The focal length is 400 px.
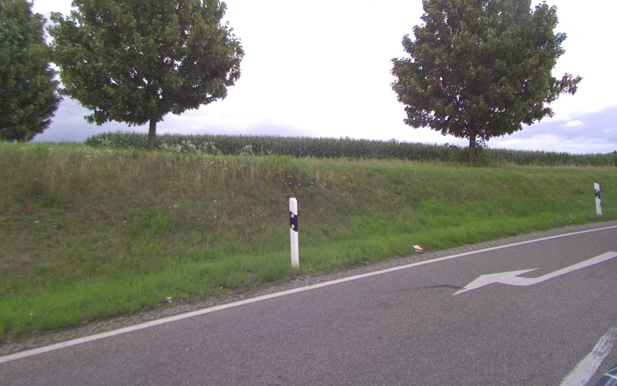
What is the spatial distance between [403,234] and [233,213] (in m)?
3.80

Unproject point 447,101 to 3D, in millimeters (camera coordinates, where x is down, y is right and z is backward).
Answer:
(-5213, 8245, -24125)

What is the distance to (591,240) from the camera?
28.4 ft

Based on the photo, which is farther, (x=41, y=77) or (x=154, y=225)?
(x=41, y=77)

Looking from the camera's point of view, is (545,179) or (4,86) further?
(4,86)

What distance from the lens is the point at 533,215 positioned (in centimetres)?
1281

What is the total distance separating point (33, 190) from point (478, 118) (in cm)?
2270

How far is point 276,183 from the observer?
10273mm

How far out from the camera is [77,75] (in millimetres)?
15971

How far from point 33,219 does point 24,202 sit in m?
0.42

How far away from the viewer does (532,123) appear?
23577 mm

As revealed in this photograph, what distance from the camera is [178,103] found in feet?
64.6

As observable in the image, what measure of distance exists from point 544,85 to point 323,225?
1770 centimetres

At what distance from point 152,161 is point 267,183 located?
278 centimetres

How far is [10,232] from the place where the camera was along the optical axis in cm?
625

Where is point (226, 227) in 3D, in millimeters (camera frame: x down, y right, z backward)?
(685, -1695, -8251)

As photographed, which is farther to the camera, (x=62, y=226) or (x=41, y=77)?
(x=41, y=77)

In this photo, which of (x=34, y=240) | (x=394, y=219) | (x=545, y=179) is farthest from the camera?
(x=545, y=179)

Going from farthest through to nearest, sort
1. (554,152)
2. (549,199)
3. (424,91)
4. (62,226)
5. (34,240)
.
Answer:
(554,152)
(424,91)
(549,199)
(62,226)
(34,240)

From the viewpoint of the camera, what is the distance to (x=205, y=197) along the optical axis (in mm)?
8792

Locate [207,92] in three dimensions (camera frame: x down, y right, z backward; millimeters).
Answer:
(-4247, -4452, -17480)

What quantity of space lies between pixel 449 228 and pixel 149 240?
262 inches

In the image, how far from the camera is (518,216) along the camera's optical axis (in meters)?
12.8
